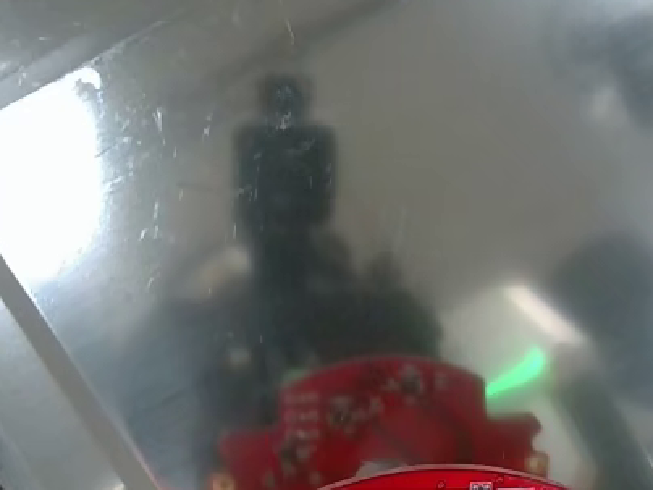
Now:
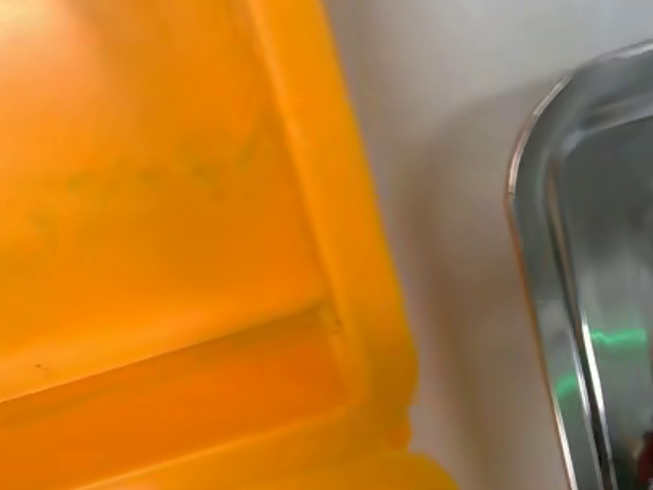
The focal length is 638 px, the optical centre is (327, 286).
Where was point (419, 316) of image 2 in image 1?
out of view
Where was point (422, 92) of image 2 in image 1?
out of view
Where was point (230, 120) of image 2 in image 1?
out of view
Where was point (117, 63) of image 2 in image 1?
out of view
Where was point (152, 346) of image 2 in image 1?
out of view
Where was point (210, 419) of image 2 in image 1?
out of view
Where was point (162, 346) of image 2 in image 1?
out of view
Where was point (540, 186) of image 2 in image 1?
out of view
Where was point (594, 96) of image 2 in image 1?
out of view
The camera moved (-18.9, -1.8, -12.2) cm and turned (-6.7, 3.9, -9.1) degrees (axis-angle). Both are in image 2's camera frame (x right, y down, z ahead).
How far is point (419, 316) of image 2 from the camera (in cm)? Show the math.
In image 1: out of view, so can't triangulate
Estimated depth ≈ 23.9 cm
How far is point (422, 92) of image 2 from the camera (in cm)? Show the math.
In image 1: out of view, so can't triangulate
Estimated depth ≈ 21.3 cm
